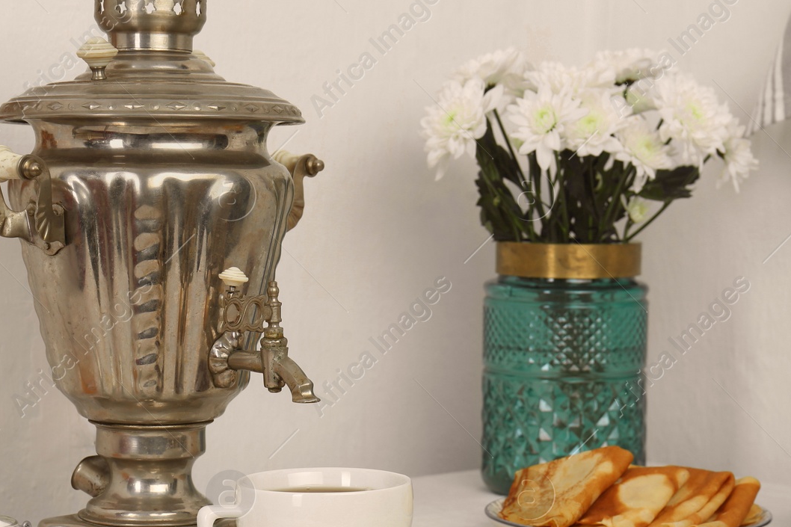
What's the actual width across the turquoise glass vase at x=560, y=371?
13 cm

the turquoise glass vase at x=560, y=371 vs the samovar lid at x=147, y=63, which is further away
the turquoise glass vase

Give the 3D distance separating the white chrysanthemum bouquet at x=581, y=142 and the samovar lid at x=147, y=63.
36 cm

